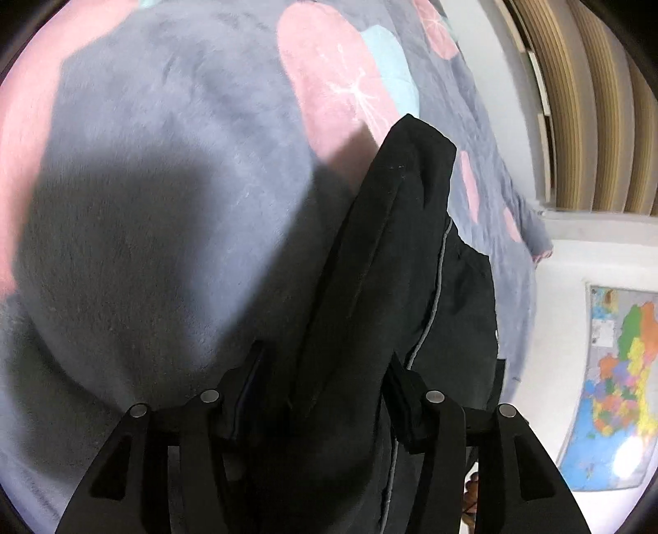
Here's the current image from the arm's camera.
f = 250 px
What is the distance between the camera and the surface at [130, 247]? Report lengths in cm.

around 7.0 centimetres

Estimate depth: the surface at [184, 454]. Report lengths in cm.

around 4.7 centimetres

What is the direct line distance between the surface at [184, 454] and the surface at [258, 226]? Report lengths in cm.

around 9.4 centimetres

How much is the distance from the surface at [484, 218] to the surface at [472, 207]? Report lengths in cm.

around 9.8 centimetres

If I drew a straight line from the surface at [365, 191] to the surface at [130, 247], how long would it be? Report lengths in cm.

around 10.8 centimetres

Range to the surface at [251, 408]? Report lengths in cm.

around 8.0 centimetres

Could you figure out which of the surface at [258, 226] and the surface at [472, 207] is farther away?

the surface at [472, 207]

